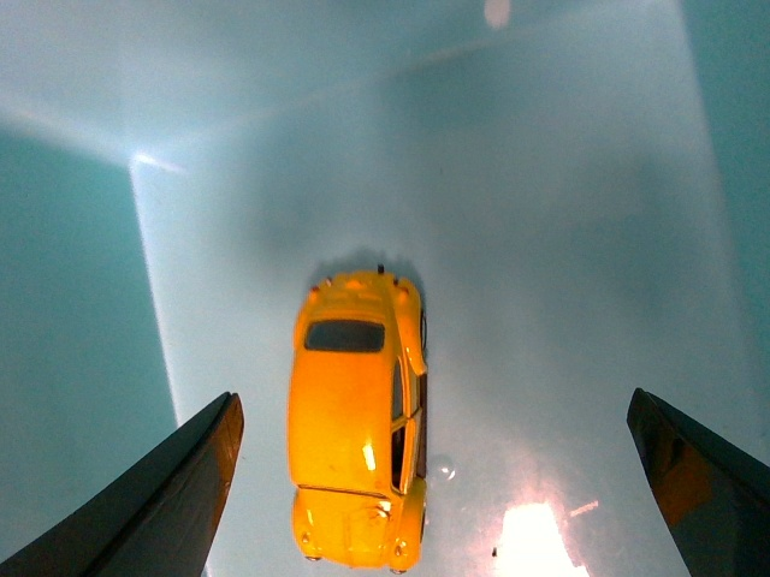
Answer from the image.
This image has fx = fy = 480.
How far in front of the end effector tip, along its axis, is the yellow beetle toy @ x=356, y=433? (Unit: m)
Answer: 0.026
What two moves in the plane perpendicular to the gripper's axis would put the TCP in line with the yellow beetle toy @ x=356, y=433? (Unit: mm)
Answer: 17 to the left, 38 down
